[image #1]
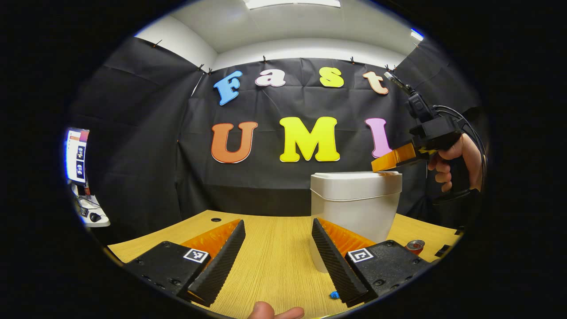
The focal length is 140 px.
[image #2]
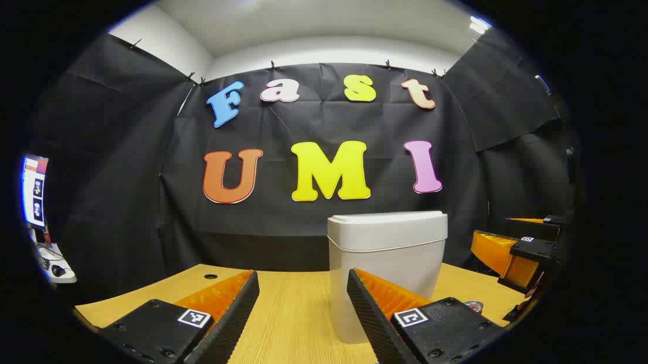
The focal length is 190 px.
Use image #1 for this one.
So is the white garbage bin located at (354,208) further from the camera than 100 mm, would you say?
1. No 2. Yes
2

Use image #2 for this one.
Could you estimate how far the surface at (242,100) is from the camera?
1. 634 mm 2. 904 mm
2

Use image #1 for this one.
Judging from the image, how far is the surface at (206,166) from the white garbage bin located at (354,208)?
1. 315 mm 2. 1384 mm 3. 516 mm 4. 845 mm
4

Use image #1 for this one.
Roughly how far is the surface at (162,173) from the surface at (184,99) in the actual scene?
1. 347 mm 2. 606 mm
2

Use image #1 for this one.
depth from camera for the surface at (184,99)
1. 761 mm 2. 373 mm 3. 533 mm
1

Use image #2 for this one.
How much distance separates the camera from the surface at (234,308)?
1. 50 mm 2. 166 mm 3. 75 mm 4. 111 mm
3

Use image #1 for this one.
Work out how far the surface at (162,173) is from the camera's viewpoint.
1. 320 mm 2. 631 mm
2

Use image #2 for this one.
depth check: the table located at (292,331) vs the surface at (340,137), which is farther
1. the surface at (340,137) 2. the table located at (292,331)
1

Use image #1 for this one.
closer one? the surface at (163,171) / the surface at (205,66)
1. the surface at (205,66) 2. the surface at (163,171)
2

